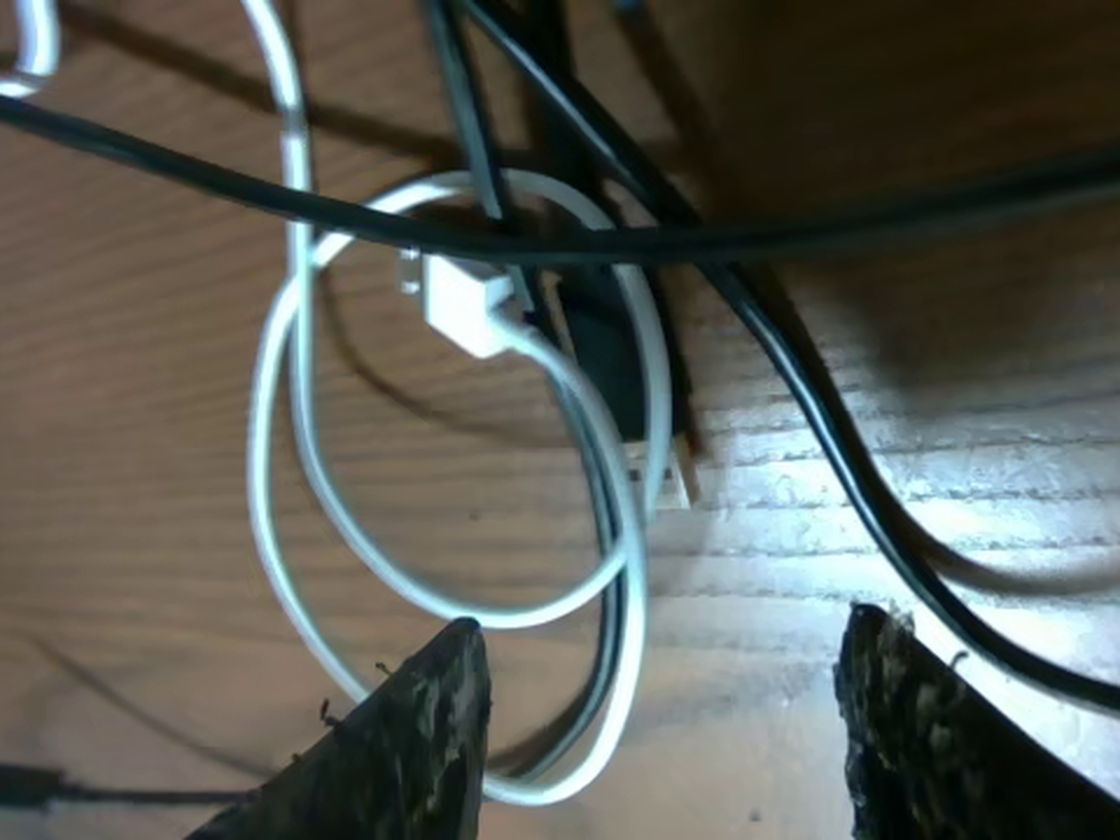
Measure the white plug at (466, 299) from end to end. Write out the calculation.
True size ≈ 1.3 cm
Opposite edges: (459, 343), (473, 262)
Size in pixels = √((473 - 459)² + (343 - 262)²) = 82 px
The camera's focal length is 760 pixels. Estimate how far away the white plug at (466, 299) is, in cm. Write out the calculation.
Distance = focal length × true size / size in pixels = 760 × 1.3 / 82 = 12.0 cm
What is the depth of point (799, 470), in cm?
12.1
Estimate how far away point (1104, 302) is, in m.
0.097
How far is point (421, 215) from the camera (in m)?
0.124
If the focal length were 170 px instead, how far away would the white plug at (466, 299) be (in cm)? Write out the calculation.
Distance = focal length × true size / size in pixels = 170 × 1.3 / 82 = 2.7 cm
